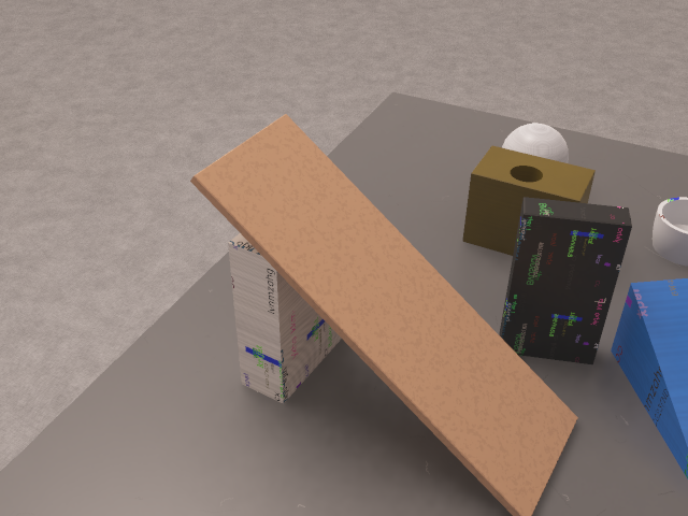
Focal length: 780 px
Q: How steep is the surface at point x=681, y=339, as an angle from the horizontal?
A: 23°
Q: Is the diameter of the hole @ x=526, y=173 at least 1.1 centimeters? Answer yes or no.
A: Yes
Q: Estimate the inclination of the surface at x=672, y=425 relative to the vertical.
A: 0°
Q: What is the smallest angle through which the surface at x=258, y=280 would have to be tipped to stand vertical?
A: 0°
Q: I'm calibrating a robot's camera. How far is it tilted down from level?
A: 37°
